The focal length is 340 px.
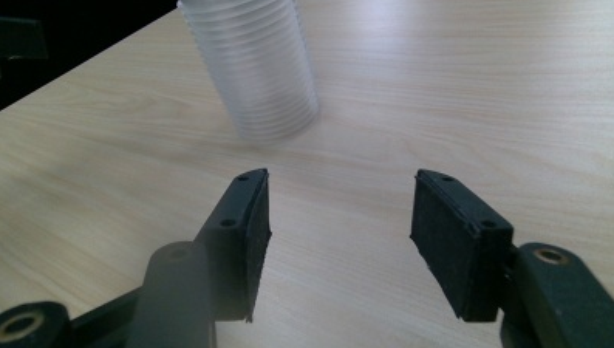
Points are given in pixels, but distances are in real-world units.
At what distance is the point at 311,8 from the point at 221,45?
10.96 inches

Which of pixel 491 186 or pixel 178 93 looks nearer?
pixel 491 186

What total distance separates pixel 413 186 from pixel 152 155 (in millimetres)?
203

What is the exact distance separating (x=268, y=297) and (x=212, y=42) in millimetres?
149

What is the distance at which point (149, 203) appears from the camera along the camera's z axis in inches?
9.02

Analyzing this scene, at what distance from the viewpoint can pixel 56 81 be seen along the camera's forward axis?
45.6 cm

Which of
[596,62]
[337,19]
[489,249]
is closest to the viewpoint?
[489,249]

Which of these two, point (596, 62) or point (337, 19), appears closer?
point (596, 62)

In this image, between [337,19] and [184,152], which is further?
[337,19]

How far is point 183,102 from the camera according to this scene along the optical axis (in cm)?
32.4

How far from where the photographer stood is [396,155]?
20.8 cm

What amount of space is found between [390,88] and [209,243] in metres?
0.23

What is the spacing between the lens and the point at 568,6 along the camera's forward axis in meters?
0.29

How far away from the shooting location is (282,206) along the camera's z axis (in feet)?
0.65

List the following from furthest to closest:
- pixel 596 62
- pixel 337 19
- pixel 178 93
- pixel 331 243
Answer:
pixel 337 19, pixel 178 93, pixel 596 62, pixel 331 243

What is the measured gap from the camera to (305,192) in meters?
0.20

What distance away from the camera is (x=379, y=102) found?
25.2cm

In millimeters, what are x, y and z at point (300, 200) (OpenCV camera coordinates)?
(-4, 16, 199)

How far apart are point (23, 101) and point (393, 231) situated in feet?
1.62

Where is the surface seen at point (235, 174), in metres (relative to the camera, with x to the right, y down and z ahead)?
(-0.048, 0.000, 0.230)

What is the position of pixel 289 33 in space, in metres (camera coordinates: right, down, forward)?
(-0.010, -0.087, 0.209)

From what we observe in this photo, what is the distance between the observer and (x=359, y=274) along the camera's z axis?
0.515ft

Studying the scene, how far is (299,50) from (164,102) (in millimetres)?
176
